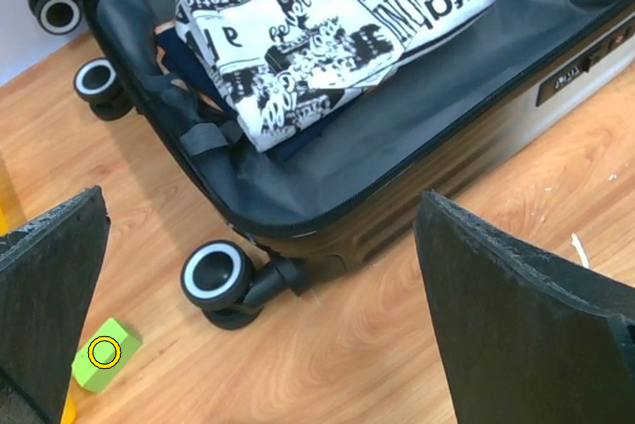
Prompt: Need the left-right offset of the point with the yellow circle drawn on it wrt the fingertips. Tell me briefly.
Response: Just about 123 mm to the left.

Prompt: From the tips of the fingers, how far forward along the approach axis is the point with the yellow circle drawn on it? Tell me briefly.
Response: Looks like 50 mm.

